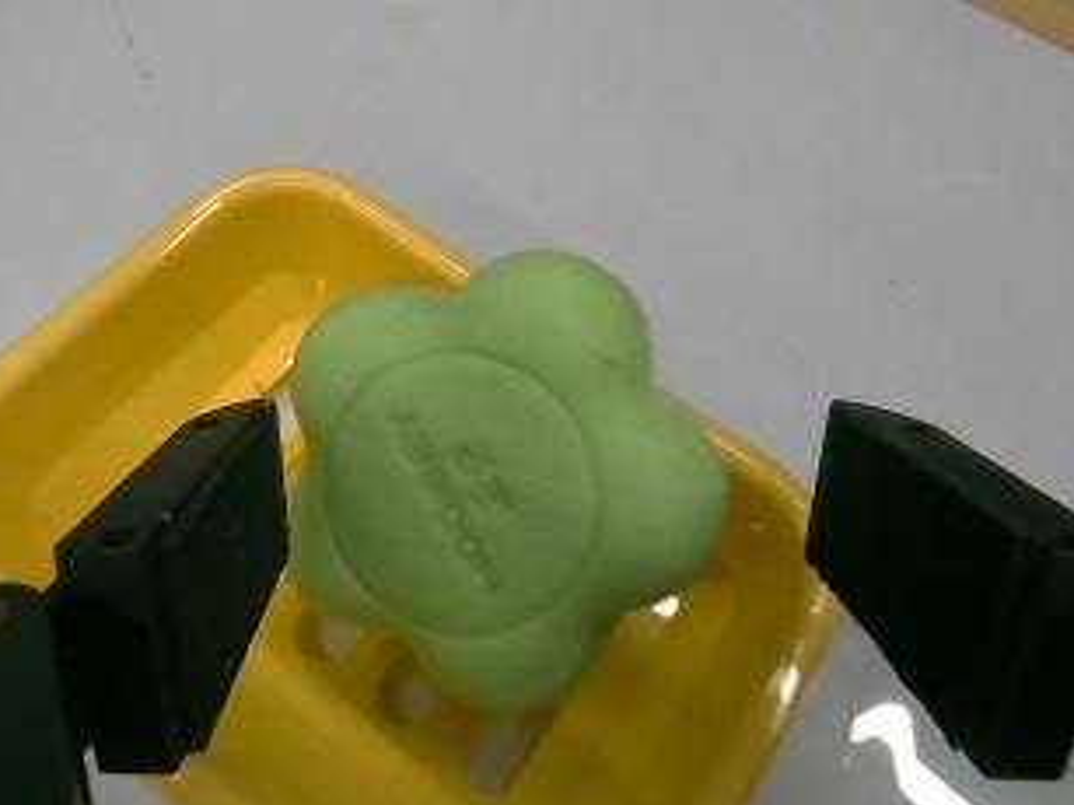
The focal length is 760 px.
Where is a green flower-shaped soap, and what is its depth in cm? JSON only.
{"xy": [502, 474], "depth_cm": 9.7}
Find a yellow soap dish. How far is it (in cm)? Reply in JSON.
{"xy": [57, 435], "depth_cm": 13.1}
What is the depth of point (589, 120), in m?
0.204
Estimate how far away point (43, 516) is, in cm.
13.0
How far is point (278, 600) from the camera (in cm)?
13.7
